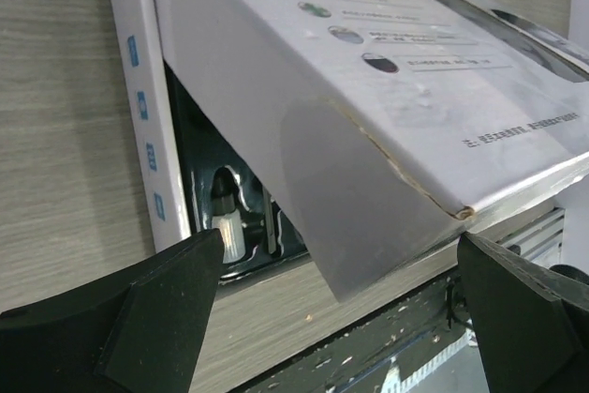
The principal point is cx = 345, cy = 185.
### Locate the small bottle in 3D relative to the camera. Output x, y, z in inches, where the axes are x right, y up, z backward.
-2.9, -0.7, -9.6

